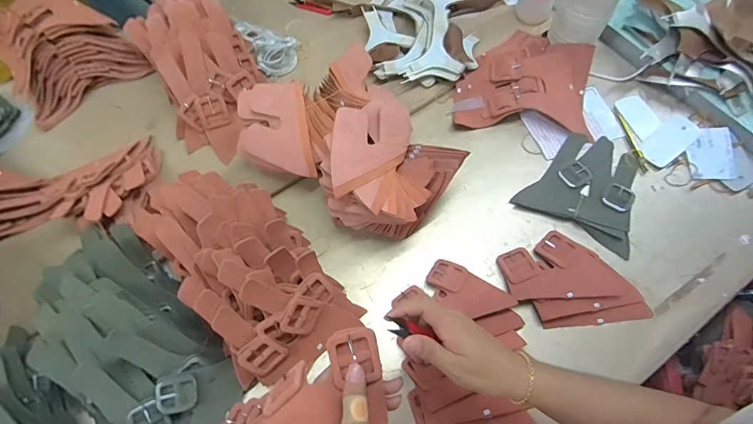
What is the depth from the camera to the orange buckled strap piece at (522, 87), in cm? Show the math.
Opposite edges: (456, 83), (586, 83)
True span across the line of sight ≈ 23.0 cm
Span in the image = 586 - 456 = 130 px
Focal length ≈ 410 px
Depth = focal length · true span / span in the image = 410 · 23.0 / 130 = 72.5 cm
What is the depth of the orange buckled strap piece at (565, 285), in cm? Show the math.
Opposite edges: (496, 259), (651, 317)
True span across the line of sight ≈ 23.6 cm
Span in the image = √((651 - 496)² + (317 - 259)²) = 165 px
Depth = focal length · true span / span in the image = 410 · 23.6 / 165 = 58.6 cm
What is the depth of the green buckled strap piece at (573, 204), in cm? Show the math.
Opposite edges: (511, 199), (629, 257)
True span across the line of sight ≈ 21.0 cm
Span in the image = √((629 - 511)² + (257 - 199)²) = 131 px
Depth = focal length · true span / span in the image = 410 · 21.0 / 131 = 65.7 cm
